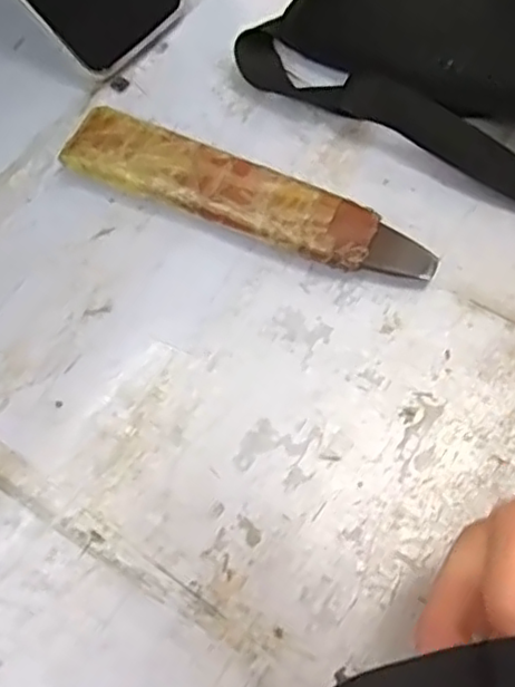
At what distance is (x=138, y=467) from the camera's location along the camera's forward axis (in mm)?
309

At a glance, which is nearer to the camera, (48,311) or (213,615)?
(213,615)

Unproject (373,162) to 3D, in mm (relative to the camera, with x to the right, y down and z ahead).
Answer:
(61, -94, 364)

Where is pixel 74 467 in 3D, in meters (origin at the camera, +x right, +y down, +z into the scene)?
(-0.078, 0.053, 0.310)

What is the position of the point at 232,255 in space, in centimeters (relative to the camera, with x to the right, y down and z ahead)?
(-1.2, -4.3, 34.9)

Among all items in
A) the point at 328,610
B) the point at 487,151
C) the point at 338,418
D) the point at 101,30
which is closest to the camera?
the point at 328,610

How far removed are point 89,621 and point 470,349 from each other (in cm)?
20.0

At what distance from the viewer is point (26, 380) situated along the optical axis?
0.33 metres

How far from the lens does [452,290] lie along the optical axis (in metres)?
0.34

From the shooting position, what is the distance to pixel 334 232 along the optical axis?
1.084 ft

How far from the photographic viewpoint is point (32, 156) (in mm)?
373

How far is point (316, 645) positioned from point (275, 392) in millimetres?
106

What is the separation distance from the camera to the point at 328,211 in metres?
0.34

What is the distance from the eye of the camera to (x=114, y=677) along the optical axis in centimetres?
27.8

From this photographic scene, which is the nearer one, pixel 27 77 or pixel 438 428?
pixel 438 428

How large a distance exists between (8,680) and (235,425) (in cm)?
13.1

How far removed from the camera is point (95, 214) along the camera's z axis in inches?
14.20

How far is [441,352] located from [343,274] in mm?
60

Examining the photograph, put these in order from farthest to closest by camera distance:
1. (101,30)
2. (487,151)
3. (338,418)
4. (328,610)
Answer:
(101,30) → (487,151) → (338,418) → (328,610)

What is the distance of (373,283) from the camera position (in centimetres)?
33.8

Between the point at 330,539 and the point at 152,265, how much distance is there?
0.15 m

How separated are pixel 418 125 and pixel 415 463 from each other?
0.539 ft
